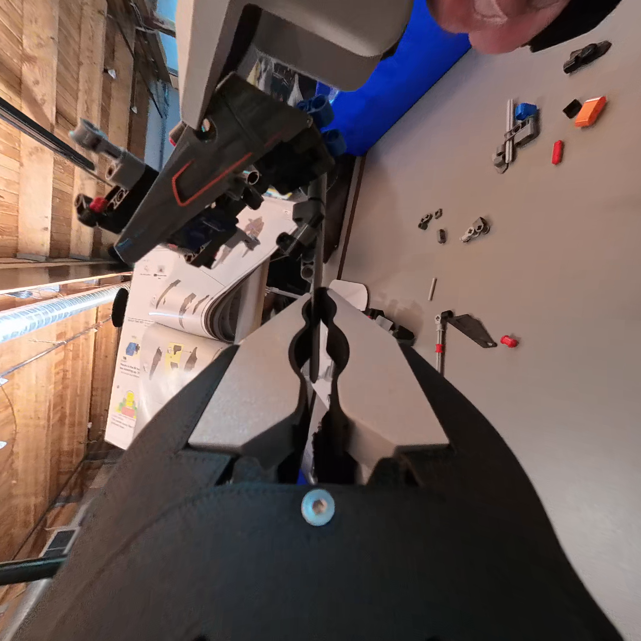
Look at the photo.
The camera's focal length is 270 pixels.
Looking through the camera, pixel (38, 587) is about 138.2 inches away.
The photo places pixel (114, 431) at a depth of 19.6 inches.
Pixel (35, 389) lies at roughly 151.6 inches from the camera.
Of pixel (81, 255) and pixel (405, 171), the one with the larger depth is pixel (81, 255).
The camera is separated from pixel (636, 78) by 6.2 inches.
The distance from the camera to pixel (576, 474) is 6.2 inches.
